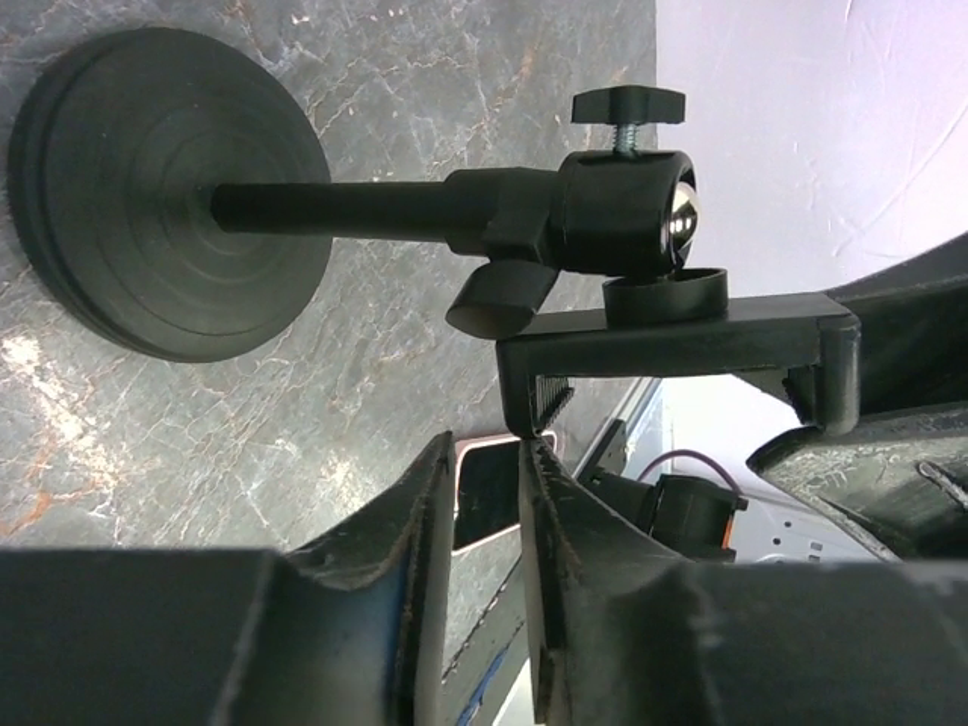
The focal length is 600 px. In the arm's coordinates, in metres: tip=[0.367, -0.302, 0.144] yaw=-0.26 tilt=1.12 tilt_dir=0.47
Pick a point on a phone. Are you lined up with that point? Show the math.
Phone: at (486, 502)
Going straight down, the gripper lands at: (185, 370)
Gap right in the image ≈ 0.203 m
Gap up in the image ≈ -0.141 m
Image right, in the arm's axes = (cos(yaw), sin(yaw)) = (cos(-0.26), sin(-0.26)) = (0.966, -0.257)
Image up, in the arm's axes = (-sin(yaw), cos(yaw)) = (0.257, 0.966)
Move = gap right × image right + gap up × image up = 0.203 × (0.966, -0.257) + (-0.141) × (0.257, 0.966) = (0.160, -0.188) m
Goal = tip + move = (0.367, -0.302) + (0.160, -0.188) = (0.527, -0.490) m
Length of the move = √(0.160² + (-0.188)²) = 0.247 m
Lined up (within 0.02 m)? 0.247 ≥ 0.02, so no
